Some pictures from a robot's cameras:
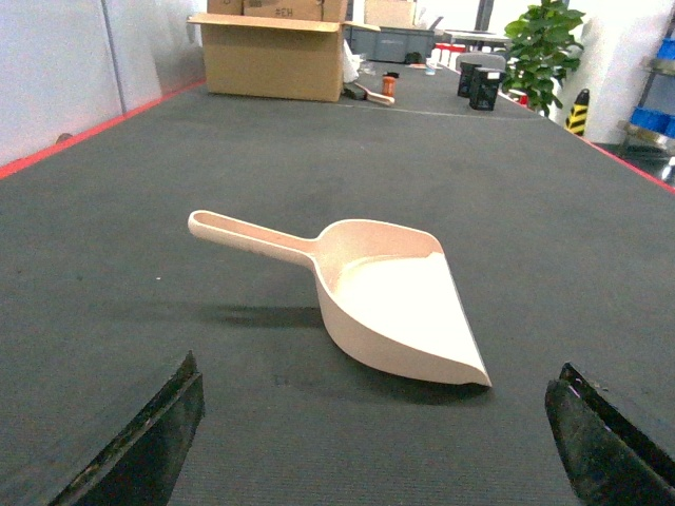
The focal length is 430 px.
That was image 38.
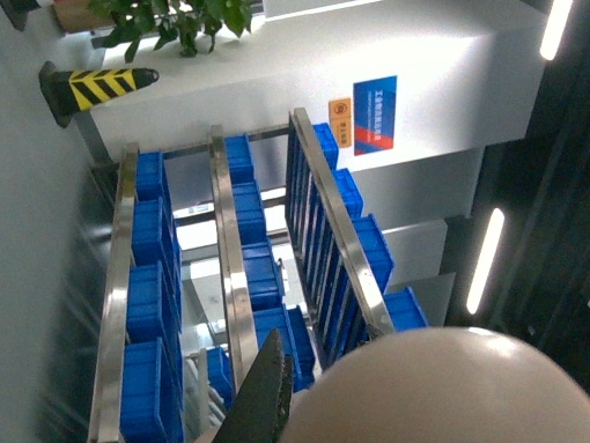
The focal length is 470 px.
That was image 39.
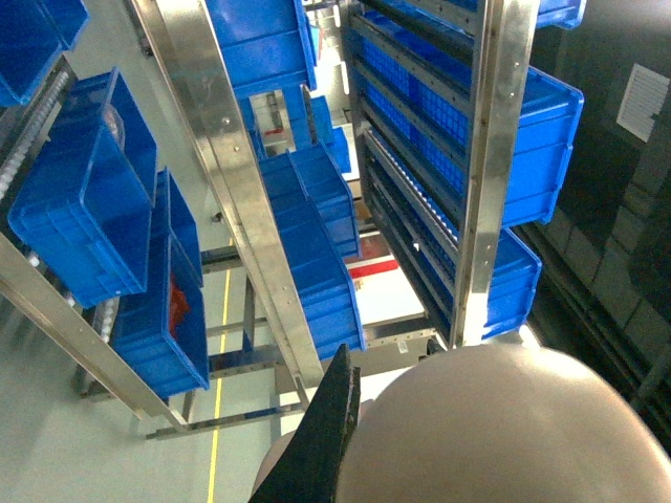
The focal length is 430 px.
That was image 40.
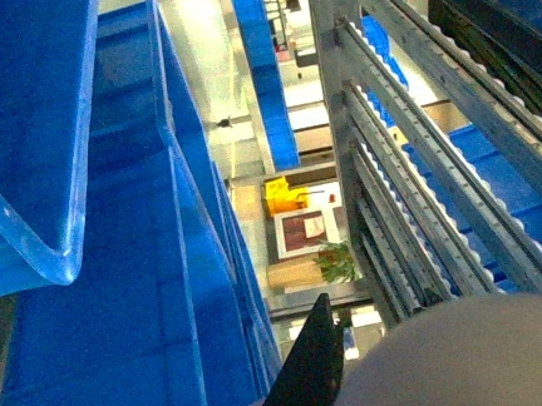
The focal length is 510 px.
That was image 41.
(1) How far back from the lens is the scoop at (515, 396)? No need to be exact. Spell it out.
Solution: sixty millimetres
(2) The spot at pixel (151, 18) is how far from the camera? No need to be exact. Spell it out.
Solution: eight hundred seventy-two millimetres
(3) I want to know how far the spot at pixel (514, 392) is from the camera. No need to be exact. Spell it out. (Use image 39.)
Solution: seventy millimetres
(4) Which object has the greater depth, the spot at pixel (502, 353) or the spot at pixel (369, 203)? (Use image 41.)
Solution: the spot at pixel (369, 203)
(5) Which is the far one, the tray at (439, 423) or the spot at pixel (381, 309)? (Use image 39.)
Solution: the spot at pixel (381, 309)
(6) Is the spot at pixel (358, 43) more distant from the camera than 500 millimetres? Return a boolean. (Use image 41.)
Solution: true
